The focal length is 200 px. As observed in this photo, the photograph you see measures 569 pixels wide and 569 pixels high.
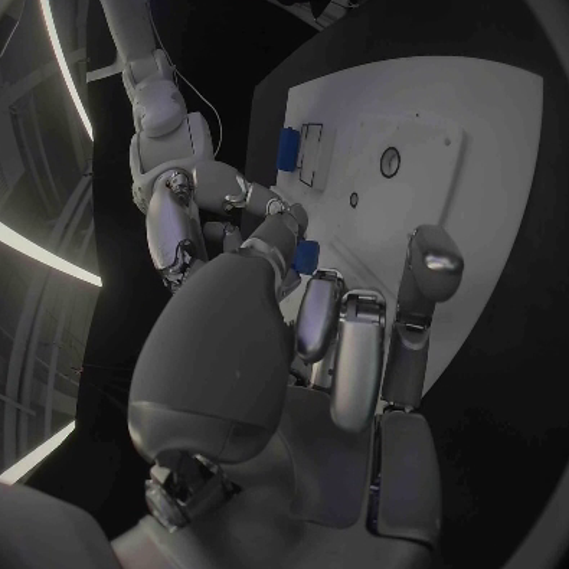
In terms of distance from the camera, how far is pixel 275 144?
39.5 centimetres

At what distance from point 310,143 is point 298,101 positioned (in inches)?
4.16

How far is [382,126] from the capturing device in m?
0.141

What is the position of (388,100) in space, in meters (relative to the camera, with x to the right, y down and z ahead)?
(0.098, -0.133, 0.135)

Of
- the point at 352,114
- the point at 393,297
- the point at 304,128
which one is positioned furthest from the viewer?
the point at 304,128

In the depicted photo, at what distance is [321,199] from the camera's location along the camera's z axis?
24.8 cm

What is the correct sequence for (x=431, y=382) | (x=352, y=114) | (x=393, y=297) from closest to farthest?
(x=431, y=382), (x=393, y=297), (x=352, y=114)

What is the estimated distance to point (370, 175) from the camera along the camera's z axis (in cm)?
16.2

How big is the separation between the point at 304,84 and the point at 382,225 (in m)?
0.253

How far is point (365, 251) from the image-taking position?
0.580 ft

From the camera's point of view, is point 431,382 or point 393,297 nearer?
point 431,382

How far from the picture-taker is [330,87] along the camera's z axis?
20.6cm

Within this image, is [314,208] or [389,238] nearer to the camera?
[389,238]

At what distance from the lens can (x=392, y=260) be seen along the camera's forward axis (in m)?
0.148

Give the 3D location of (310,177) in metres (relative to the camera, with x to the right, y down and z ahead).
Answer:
(0.036, -0.113, 0.246)

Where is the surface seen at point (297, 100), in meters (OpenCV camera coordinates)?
(0.027, -0.257, 0.285)

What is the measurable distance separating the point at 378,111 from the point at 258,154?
0.434 meters

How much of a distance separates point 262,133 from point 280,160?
25.0 cm

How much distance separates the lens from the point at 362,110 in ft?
0.544

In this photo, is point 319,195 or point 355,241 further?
point 319,195

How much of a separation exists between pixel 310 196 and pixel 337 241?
0.084 meters

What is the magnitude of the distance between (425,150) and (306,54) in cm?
29.3

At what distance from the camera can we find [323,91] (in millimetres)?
220
